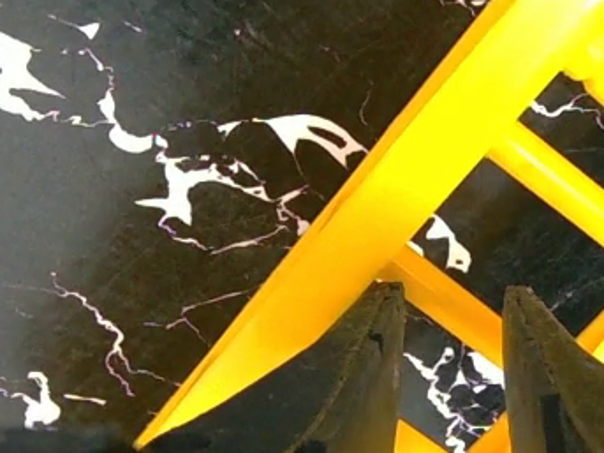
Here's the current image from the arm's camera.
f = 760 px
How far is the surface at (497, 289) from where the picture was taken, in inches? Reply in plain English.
The distance from the camera to the surface at (497, 289) is 9.4 in.
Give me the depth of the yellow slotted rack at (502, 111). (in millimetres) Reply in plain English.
The z-distance from the camera to the yellow slotted rack at (502, 111) is 128 mm.
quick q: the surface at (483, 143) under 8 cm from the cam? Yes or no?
no
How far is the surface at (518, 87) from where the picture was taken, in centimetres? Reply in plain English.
The surface at (518, 87) has a depth from the camera of 12.5 cm.
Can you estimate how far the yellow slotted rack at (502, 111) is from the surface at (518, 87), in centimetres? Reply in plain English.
distance from the surface at (518, 87) to the yellow slotted rack at (502, 111) is roughly 0.5 cm
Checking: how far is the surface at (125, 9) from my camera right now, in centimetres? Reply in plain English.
The surface at (125, 9) appears at a camera distance of 18.3 cm.
